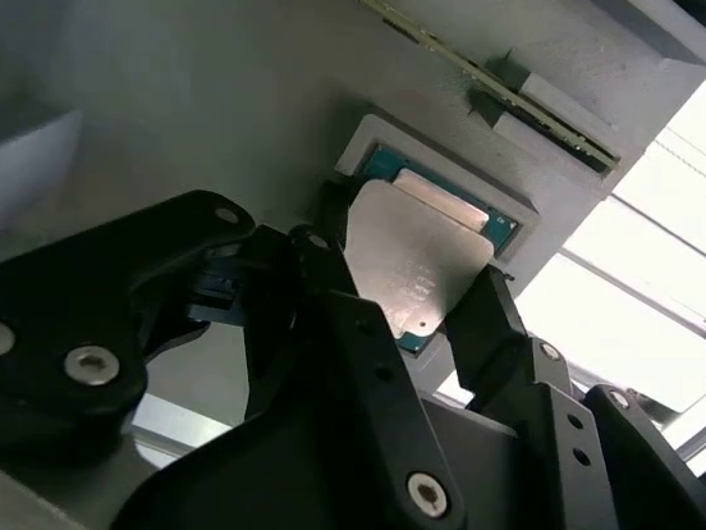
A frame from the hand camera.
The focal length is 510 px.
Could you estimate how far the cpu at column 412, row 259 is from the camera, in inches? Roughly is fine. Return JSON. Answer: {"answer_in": 6}
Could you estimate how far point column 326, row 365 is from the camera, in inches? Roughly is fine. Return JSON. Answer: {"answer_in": 3}
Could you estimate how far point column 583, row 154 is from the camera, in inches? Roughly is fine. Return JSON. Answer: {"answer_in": 5}
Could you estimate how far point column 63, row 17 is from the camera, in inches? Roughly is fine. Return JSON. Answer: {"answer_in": 5}
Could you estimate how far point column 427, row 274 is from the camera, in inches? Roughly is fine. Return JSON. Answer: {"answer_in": 6}
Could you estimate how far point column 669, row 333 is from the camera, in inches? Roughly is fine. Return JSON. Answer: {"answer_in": 7}
